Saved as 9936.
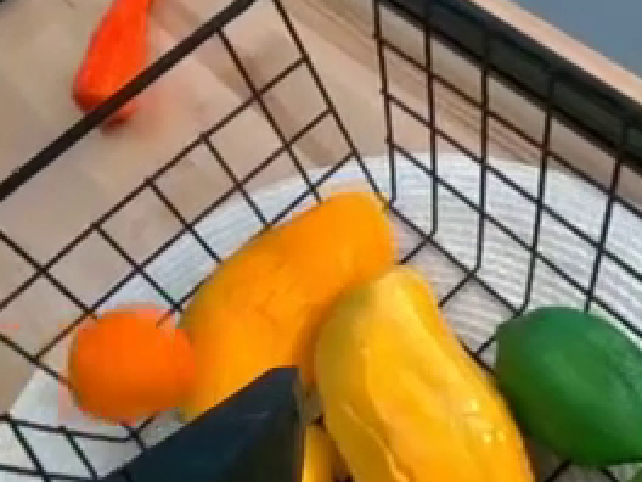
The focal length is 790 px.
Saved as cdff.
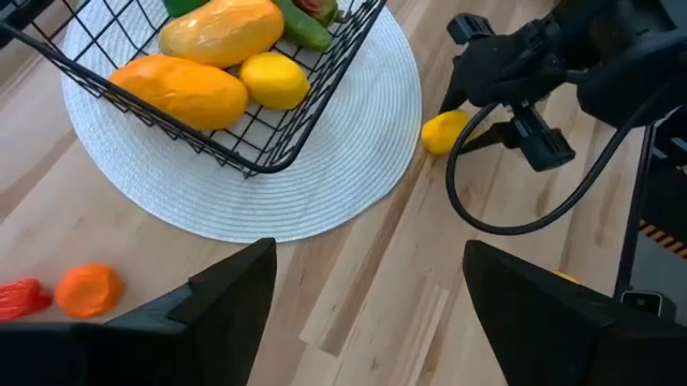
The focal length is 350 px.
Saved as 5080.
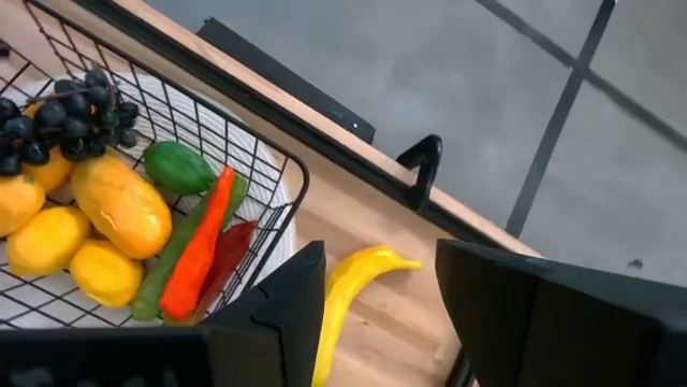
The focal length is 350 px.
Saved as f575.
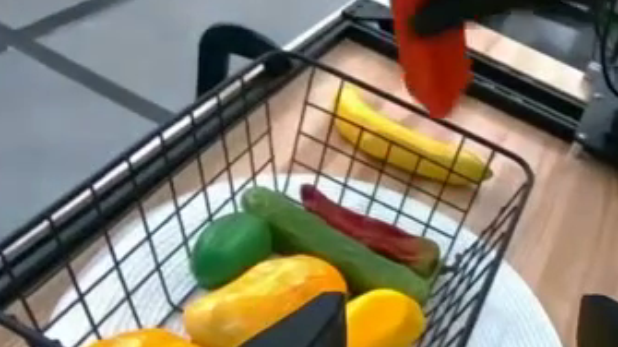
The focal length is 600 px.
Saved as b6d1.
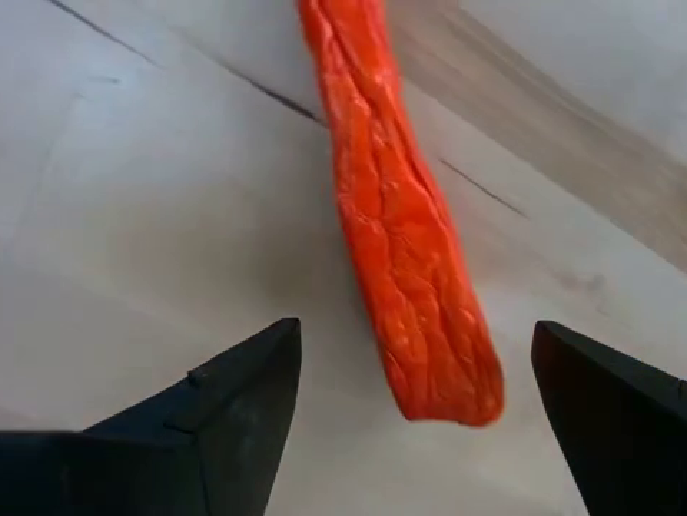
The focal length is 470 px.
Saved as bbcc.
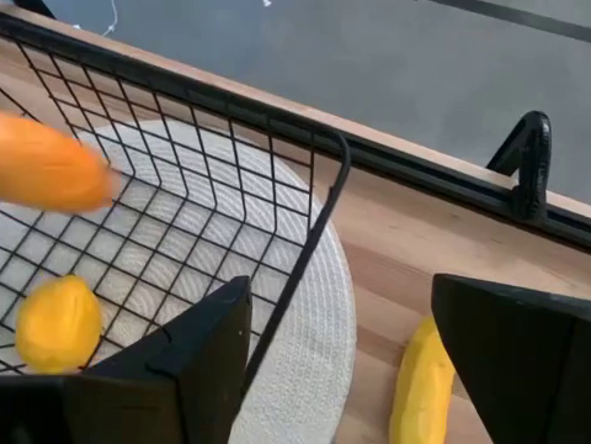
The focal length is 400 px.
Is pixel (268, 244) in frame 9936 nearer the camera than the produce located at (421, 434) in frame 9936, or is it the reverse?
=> The produce located at (421, 434) in frame 9936 is closer.
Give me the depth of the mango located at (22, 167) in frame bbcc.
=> It's 9.0 inches away.
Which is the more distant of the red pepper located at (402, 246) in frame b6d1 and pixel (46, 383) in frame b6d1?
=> It would be pixel (46, 383) in frame b6d1.
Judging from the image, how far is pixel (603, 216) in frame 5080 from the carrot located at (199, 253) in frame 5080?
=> approx 71.1 inches
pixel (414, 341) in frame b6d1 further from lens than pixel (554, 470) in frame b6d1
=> No.
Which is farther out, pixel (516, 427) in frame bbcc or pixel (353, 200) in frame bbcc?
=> Pixel (353, 200) in frame bbcc sits farther back.
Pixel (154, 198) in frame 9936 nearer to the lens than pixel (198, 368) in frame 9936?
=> No.
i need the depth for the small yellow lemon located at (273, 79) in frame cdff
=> 12.8 inches, roughly.
